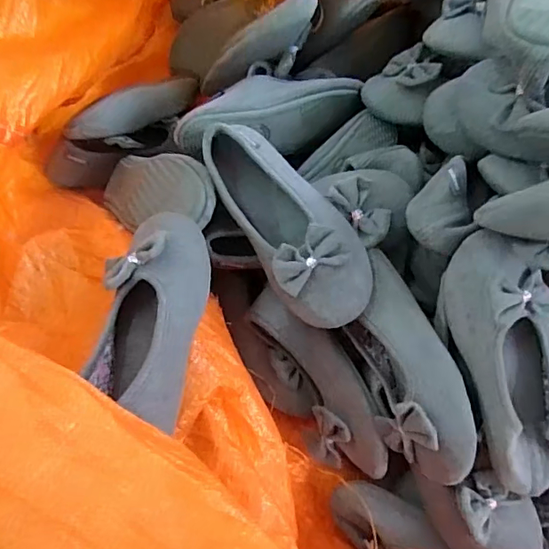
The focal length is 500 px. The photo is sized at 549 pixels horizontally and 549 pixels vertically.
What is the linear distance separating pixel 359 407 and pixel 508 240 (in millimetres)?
217

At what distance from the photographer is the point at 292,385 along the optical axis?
1.827 feet

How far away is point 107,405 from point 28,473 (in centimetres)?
6.0

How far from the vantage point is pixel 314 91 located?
0.574 m

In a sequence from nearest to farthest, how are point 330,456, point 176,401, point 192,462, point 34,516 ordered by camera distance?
point 34,516
point 192,462
point 176,401
point 330,456

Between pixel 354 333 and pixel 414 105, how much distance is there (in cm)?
26.8

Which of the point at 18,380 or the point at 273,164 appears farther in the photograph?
the point at 273,164

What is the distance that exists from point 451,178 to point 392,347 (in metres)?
0.173

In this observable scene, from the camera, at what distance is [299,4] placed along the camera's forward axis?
21.75 inches

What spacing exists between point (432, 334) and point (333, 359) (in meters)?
0.112

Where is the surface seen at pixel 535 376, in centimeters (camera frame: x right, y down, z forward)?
(24.4, 9.5, 46.4)

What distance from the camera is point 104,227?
550mm

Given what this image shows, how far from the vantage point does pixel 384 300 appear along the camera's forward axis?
48.1cm

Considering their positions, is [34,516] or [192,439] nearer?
[34,516]

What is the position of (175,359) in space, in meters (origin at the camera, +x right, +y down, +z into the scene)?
(-0.083, 0.071, 0.415)

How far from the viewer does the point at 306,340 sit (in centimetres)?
53.1

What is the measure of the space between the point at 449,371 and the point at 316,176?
0.270 metres

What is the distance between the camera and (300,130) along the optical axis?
584 mm

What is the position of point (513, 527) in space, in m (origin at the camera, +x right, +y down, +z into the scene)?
(0.227, 0.241, 0.473)

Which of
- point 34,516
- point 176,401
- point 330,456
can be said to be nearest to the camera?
point 34,516

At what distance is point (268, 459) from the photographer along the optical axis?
491mm

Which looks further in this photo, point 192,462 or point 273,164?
point 273,164

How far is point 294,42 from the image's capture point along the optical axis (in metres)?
0.576
